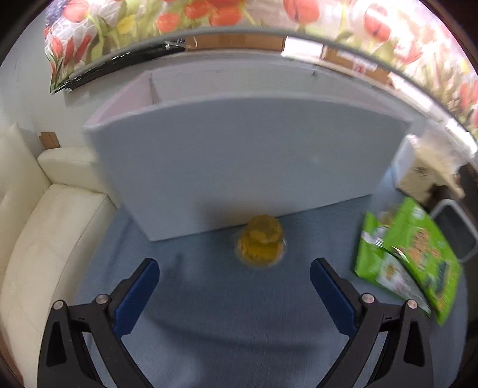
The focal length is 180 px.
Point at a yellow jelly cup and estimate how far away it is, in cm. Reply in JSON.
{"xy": [261, 243], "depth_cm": 14.1}
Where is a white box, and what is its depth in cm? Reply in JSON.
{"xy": [239, 161], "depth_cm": 11.2}
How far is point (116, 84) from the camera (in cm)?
33.5
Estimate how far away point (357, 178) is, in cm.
16.3
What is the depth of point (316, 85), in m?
0.25
